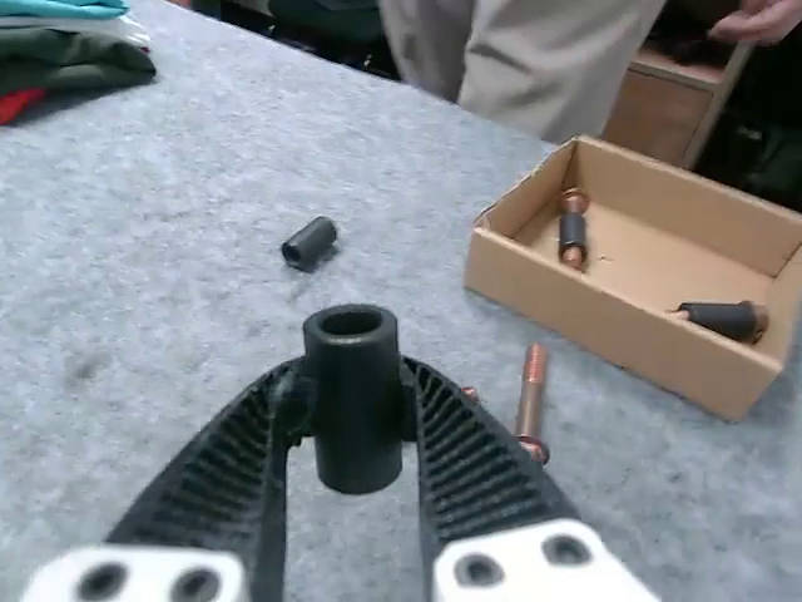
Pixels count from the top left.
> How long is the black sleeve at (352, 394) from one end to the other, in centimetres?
4.3cm
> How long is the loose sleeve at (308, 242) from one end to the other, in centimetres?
3.7cm
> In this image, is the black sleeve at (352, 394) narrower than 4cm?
yes
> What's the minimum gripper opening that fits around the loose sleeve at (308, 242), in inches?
0.9in
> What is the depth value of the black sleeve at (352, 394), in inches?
4.7in
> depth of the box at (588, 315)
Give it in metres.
0.281m
